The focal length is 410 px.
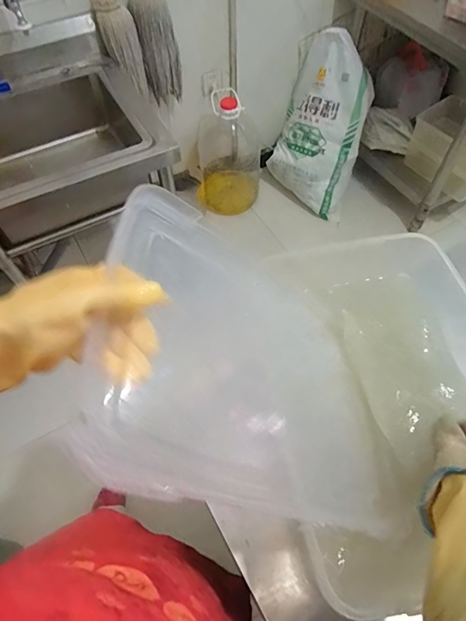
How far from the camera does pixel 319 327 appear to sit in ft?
1.80

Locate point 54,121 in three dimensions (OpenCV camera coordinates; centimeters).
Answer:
(-56.8, -60.2, 129.3)

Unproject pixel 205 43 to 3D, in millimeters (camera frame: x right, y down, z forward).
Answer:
(-96, -943, 1439)

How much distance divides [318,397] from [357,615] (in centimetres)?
22.4

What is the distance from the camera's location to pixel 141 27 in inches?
48.63

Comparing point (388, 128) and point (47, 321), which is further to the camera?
point (388, 128)

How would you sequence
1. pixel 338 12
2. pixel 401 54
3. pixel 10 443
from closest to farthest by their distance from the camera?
pixel 10 443 → pixel 338 12 → pixel 401 54

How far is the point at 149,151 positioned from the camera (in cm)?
105.7

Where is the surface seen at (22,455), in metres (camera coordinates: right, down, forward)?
(-0.665, 0.458, 1.283)

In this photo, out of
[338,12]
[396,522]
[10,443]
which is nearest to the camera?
[396,522]

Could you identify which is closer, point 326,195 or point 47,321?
point 47,321

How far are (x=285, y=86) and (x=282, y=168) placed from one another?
316 millimetres

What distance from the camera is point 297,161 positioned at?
172.2 cm

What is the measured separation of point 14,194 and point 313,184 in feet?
3.81

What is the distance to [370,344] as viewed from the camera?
22.13 inches

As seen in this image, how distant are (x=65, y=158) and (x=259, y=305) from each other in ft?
3.88

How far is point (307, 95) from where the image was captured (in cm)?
164.4

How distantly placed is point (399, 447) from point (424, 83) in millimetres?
1808

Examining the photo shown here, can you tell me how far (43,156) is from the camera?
135.4 centimetres

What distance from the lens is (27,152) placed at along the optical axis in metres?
1.32

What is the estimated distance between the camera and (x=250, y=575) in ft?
1.62

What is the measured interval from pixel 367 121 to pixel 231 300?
1.56 metres
